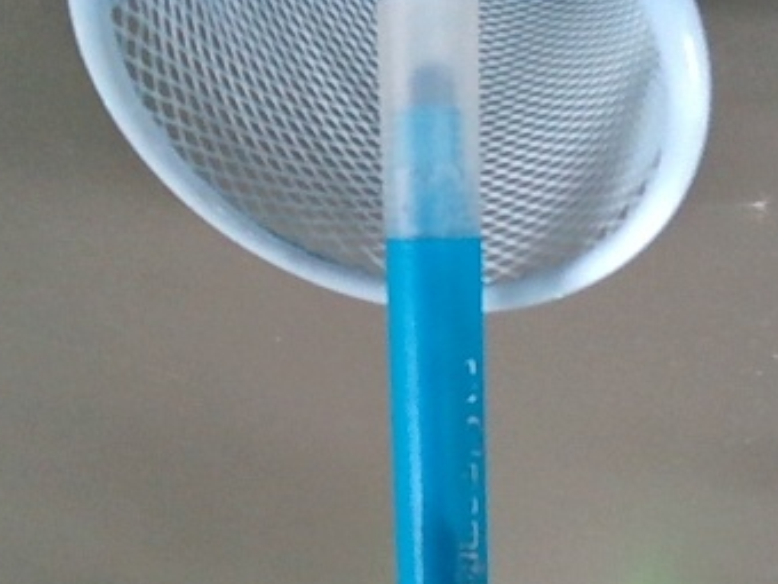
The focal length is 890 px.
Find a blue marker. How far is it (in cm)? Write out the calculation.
Pixel: (435, 385)
Edges: (389, 400), (483, 398)
Span in pixels = sqrt((483 - 389)**2 + (400 - 398)**2) = 94 px
True span ~ 1.5 cm
Distance = focal length * true span / span in pixels = 890 * 1.5 / 94 = 14.2 cm
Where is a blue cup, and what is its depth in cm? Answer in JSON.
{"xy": [250, 65], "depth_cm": 15.3}
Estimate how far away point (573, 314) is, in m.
0.308
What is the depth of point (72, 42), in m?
0.250
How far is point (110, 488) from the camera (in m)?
0.501
